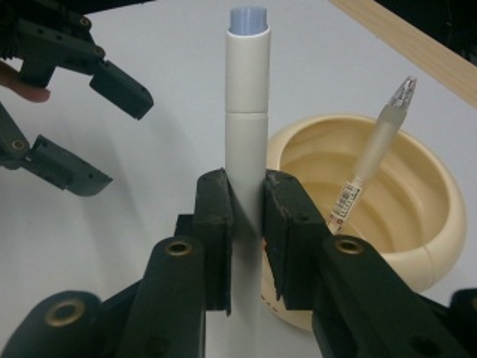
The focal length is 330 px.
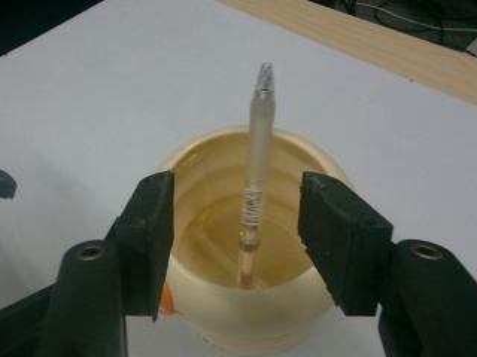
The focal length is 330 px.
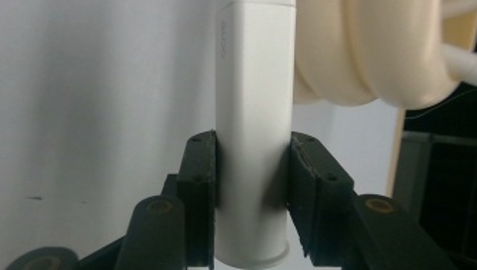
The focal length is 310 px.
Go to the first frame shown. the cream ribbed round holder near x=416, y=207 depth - 18.2cm
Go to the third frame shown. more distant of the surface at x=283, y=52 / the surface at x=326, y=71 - the surface at x=326, y=71
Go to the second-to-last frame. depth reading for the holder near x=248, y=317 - 12.0cm
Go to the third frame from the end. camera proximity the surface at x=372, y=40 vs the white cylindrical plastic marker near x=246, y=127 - the white cylindrical plastic marker near x=246, y=127
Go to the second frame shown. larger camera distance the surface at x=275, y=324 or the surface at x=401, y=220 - the surface at x=401, y=220
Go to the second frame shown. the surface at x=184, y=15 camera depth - 40.7cm
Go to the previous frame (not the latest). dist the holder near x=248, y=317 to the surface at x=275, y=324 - 1.2cm
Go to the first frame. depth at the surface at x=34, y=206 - 24.4cm
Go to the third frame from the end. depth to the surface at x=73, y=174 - 16.1cm
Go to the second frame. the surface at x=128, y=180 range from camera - 26.9cm
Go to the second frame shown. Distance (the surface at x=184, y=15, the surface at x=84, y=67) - 14.3cm
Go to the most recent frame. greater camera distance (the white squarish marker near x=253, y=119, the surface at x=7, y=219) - the surface at x=7, y=219
